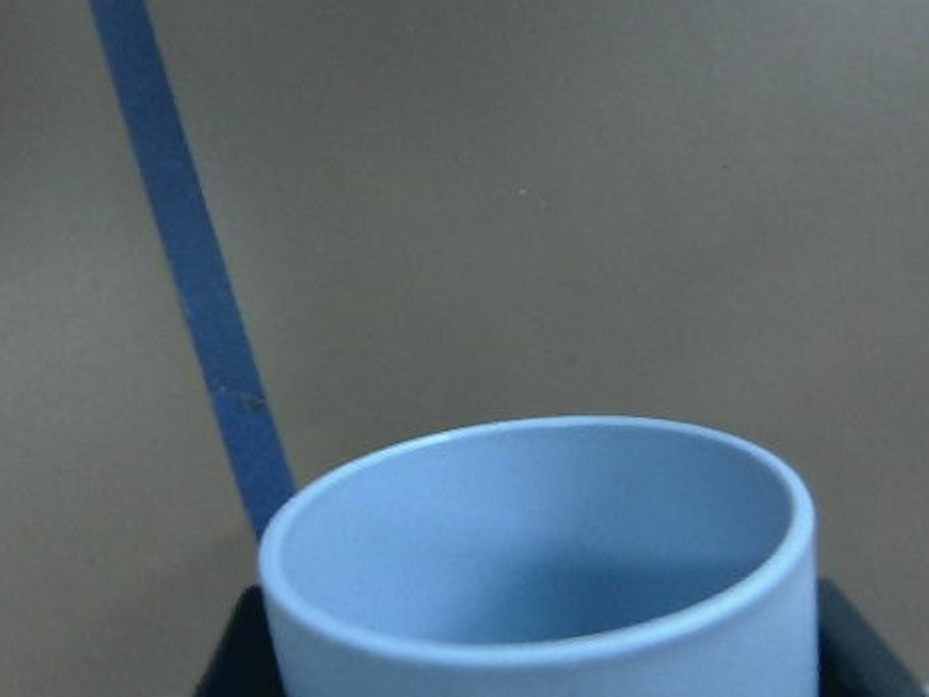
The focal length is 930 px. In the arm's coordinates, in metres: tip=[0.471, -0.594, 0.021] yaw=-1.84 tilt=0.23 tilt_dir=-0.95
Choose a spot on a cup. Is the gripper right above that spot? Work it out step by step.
Cup: at (570, 588)
Where the gripper would land: (534, 614)
Offset right in the picture ≈ 0.009 m
Offset up in the picture ≈ 0.002 m
Picture right, in the arm's axes = (cos(yaw), sin(yaw)) = (cos(-1.84), sin(-1.84)) = (-0.266, -0.964)
Picture up, in the arm's axes = (-sin(yaw), cos(yaw)) = (0.964, -0.266)
Move = offset right * picture right + offset up * picture up = 0.009 * (-0.266, -0.964) + 0.002 * (0.964, -0.266) = (0.000, -0.009) m
New position = tip + move = (0.471, -0.594) + (0.000, -0.009) = (0.471, -0.603) m
Distance to move = sqrt(0.000^2 + (-0.009)^2) = 0.009 m
Lined up (within 0.02 m)? 0.009 < 0.02, so yes
